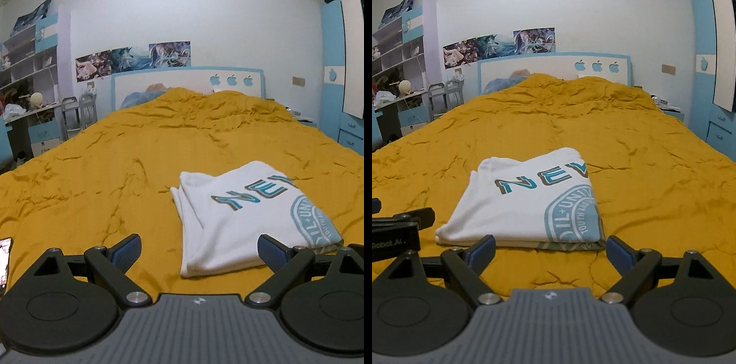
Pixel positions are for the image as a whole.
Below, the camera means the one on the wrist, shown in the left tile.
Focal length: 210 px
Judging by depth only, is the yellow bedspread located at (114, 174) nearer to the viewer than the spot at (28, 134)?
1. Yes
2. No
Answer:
1
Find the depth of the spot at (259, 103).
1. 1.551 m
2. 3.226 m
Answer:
1
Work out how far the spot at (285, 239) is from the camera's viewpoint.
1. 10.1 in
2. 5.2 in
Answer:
1
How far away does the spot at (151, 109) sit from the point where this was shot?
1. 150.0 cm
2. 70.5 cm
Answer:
1
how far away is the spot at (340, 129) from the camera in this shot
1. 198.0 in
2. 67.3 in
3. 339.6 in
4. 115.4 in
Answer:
2
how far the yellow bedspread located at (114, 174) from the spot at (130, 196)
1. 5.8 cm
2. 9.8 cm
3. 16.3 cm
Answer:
3
